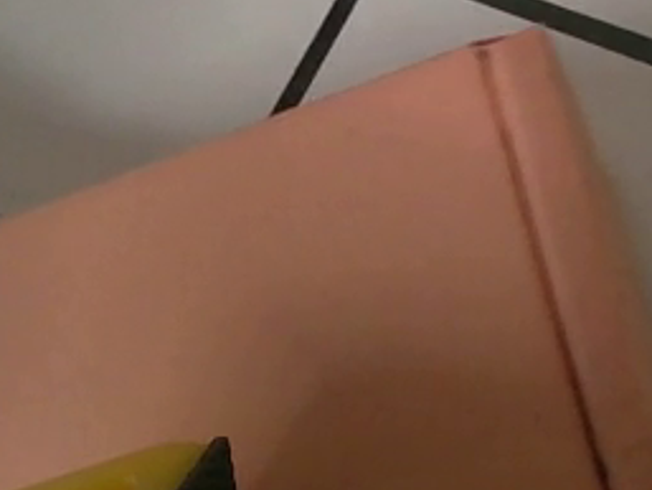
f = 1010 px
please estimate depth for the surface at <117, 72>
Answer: 18.0 centimetres from the camera.
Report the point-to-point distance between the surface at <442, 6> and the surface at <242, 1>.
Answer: Around 3.7 centimetres.
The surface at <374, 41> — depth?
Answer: The camera is 16.0 centimetres from the surface at <374, 41>.
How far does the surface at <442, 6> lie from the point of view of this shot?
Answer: Approximately 15.7 centimetres.
